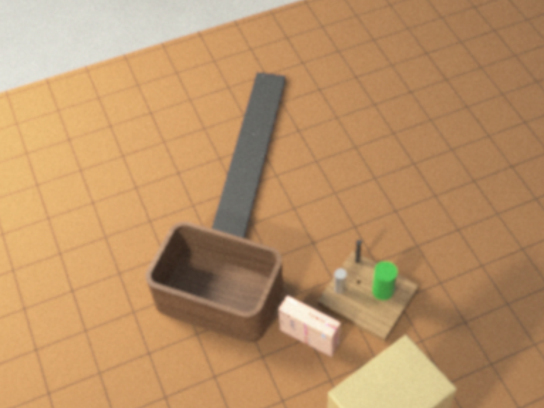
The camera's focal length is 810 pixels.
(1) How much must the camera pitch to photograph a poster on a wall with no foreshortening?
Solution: about 54 degrees
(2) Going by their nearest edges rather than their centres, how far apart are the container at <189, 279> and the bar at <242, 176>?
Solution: about 1.3 cm
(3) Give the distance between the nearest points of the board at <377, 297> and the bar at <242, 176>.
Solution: about 9.2 cm
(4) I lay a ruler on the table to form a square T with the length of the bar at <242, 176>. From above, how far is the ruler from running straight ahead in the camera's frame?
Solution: about 79 degrees
